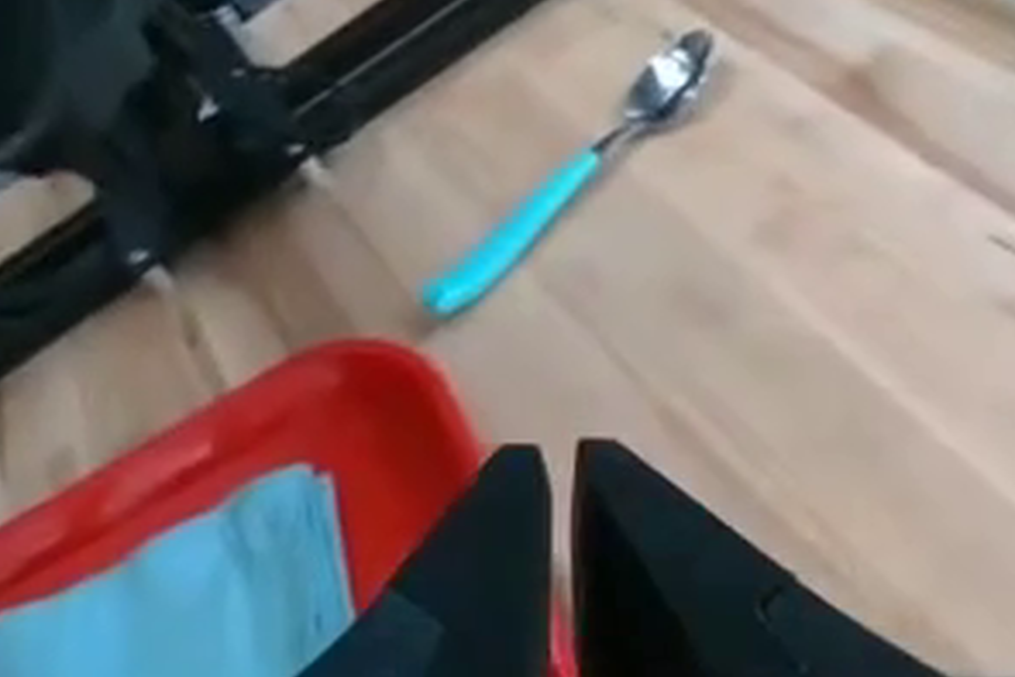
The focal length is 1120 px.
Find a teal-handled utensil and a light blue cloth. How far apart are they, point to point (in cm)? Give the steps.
Teal-handled utensil: at (672, 84), depth ≈ 54.2 cm
Light blue cloth: at (166, 647), depth ≈ 46.8 cm
Offset across the image ≈ 33.9 cm
Depth offset = 54.2 - 46.8 = 7.4 cm
Straight-line distance = √(offset across the image² + depth offset²) = √(33.9² + 7.4²) = 34.7 cm
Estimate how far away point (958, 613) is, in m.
0.357
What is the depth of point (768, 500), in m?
0.408
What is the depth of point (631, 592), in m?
0.075
